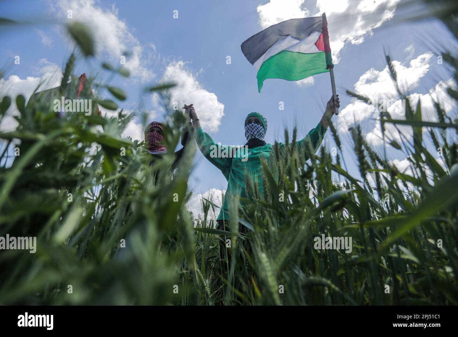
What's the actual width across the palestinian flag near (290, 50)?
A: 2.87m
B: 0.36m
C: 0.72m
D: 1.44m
C: 0.72m
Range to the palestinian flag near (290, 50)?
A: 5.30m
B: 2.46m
B: 2.46m
